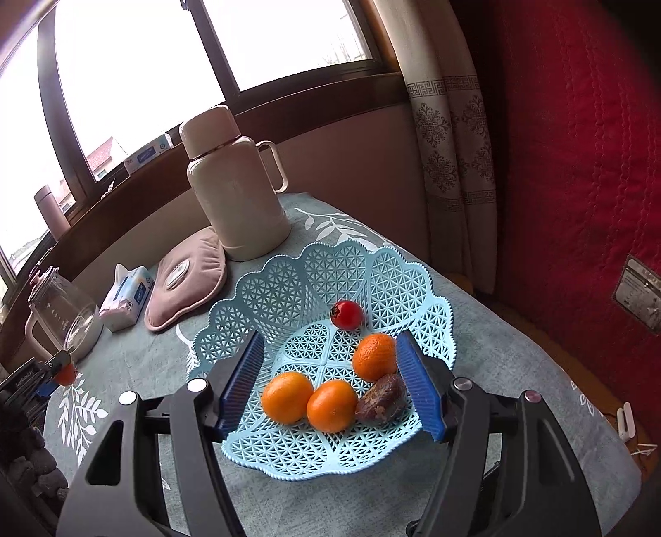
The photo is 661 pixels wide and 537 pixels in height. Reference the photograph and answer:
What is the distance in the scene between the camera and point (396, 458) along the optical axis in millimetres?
135

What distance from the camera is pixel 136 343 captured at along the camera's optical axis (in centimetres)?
31.1

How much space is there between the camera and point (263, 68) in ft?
1.856

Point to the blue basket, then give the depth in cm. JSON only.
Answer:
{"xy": [289, 289], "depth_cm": 27.1}

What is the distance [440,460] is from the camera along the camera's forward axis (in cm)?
12.2

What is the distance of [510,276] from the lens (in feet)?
2.792

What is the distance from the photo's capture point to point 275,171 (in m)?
0.616

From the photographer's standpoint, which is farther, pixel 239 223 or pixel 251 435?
pixel 239 223

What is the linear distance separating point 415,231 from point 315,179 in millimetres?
480

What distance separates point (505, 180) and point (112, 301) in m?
1.162

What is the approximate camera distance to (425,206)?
3.039 ft

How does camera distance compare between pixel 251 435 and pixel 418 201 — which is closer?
pixel 251 435

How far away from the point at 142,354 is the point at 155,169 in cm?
42.8

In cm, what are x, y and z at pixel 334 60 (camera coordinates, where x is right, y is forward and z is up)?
(2.1, 63.8, 71.1)

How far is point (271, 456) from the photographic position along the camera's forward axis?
136 mm

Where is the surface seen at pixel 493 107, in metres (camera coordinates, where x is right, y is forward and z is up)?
(0.558, 0.588, 0.552)

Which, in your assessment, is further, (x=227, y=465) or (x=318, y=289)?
(x=318, y=289)

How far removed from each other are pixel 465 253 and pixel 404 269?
0.835 m
